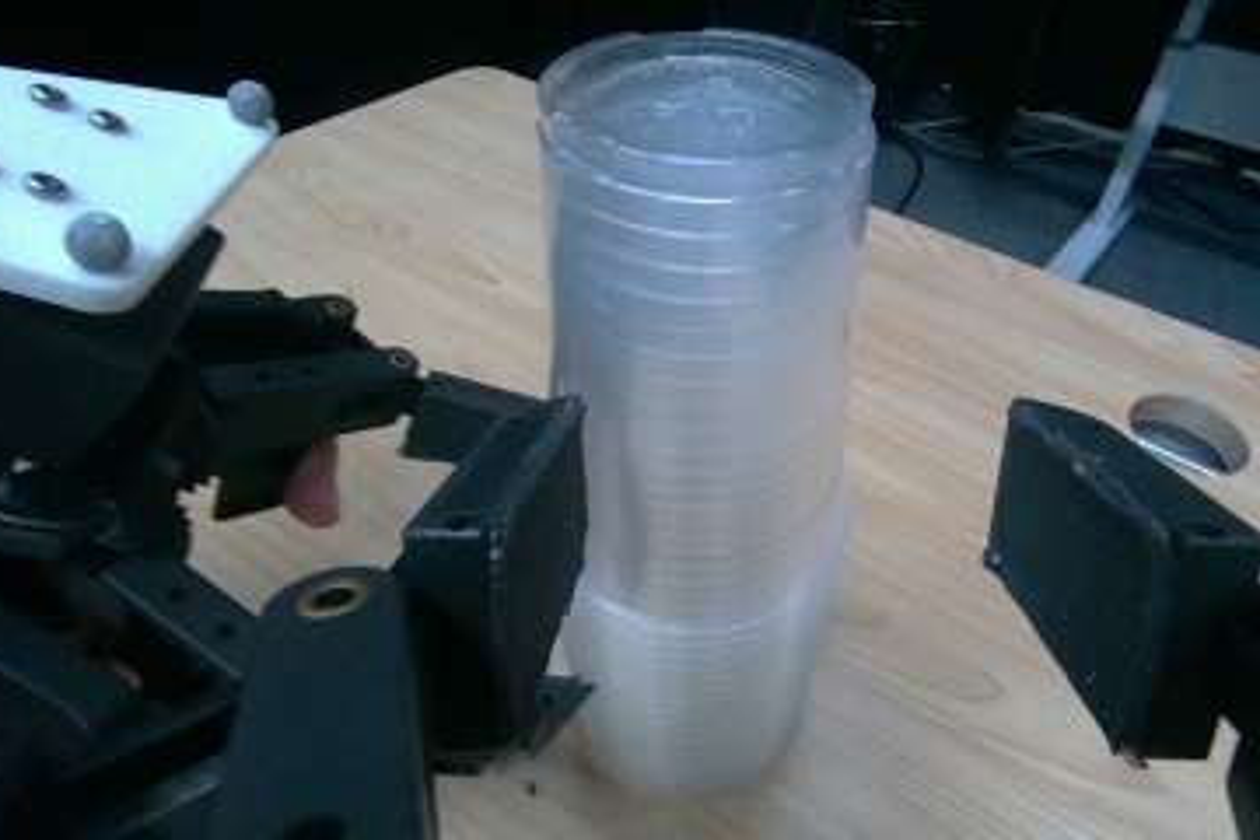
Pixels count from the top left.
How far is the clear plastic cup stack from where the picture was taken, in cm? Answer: 10.3 cm
